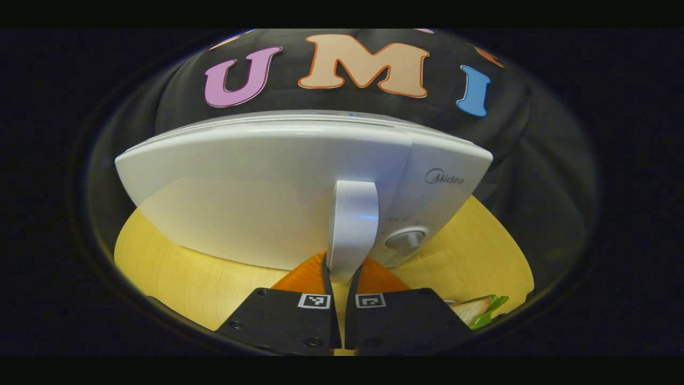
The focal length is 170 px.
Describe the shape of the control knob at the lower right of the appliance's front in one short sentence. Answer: The knob is round.
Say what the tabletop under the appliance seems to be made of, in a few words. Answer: light-coloured wood
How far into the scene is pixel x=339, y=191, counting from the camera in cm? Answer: ~9.4 cm.
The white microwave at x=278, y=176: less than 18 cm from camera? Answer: Yes.
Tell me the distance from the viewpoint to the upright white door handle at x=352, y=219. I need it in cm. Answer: ~8.7 cm.
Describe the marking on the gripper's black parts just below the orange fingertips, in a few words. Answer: black-and-white square tags
